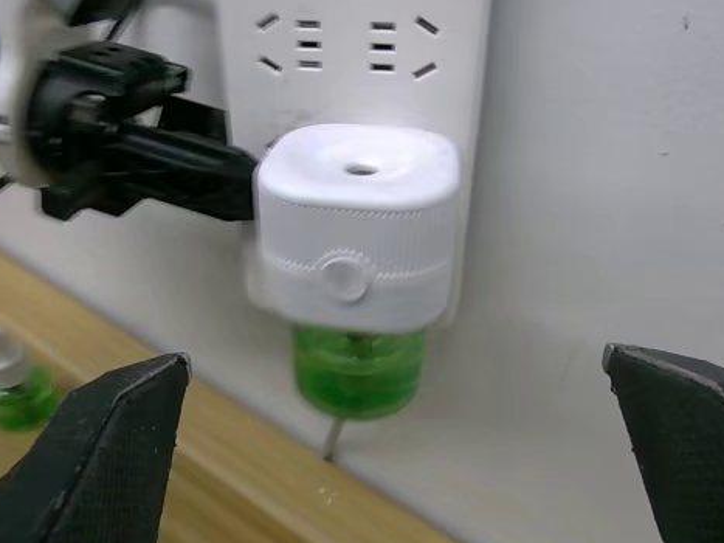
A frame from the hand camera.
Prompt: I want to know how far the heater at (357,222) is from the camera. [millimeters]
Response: 161 mm.

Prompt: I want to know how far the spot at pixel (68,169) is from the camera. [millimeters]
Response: 216 mm.

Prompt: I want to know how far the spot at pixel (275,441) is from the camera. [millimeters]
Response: 433 mm.

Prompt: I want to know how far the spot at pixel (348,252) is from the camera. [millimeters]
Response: 164 mm.

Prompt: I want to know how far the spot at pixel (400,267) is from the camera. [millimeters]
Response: 166 mm.

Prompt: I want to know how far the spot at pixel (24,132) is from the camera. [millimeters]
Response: 210 mm.

